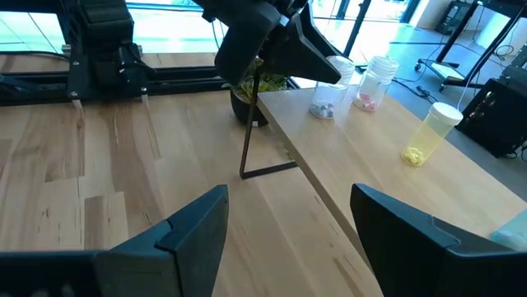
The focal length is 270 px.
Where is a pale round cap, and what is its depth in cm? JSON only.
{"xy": [443, 111], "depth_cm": 23.2}
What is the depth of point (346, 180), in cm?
23.5
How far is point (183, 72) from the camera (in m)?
0.548
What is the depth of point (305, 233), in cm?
35.1
